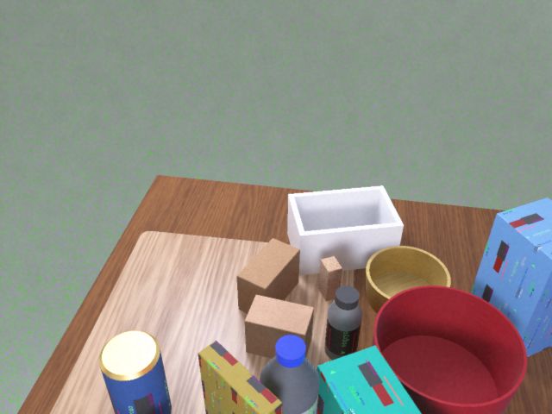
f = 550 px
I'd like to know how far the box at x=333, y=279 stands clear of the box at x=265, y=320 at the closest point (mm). 73
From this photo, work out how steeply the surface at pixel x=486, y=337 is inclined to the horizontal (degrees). 85
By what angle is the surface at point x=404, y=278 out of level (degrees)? 0
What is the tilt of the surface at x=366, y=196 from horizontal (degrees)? 90
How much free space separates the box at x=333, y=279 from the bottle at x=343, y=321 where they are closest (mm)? 65
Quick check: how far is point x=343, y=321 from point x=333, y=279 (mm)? 115
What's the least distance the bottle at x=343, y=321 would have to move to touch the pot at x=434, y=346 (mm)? 19
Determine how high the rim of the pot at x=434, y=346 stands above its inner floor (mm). 91
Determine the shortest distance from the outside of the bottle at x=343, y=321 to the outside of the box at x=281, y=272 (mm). 90
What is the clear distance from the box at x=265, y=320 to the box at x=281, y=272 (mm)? 8
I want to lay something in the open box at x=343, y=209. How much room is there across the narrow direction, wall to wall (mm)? 87
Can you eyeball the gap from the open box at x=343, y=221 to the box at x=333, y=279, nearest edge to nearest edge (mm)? 28
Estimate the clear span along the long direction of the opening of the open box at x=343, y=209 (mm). 144
